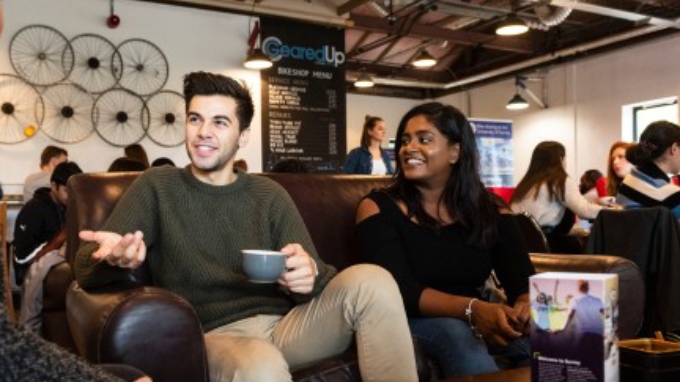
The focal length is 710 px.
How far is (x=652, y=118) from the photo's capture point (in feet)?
29.9

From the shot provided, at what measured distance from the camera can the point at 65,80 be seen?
6.26m

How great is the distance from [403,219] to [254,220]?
0.52m

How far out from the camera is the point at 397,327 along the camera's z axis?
1851 millimetres

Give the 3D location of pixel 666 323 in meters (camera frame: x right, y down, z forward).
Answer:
(1.55, 0.63, 3.48)

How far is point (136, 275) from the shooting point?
210cm

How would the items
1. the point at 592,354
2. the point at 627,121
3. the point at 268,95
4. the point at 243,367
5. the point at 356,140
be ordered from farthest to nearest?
the point at 356,140, the point at 627,121, the point at 268,95, the point at 243,367, the point at 592,354

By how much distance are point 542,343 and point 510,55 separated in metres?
9.50

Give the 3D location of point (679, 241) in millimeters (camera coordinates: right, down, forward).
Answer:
(1638, 248, 3555)

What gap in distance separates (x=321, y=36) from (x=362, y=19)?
941mm

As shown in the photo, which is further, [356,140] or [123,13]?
[356,140]

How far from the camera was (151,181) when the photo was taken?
209 cm

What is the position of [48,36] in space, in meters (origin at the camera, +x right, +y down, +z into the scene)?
(-2.57, -1.36, 6.18)

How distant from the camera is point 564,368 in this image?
1.17 metres

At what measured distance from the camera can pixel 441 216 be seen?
2470 millimetres

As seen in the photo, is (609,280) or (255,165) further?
(255,165)

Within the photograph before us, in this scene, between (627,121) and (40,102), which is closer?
(40,102)

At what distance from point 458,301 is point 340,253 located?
0.63 metres

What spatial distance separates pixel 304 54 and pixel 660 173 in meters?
4.28

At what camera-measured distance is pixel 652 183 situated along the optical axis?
4.01m

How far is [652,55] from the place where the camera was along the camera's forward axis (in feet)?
29.3

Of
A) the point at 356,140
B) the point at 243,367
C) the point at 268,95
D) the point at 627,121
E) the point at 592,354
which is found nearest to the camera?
the point at 592,354

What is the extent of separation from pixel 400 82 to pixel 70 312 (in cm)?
971
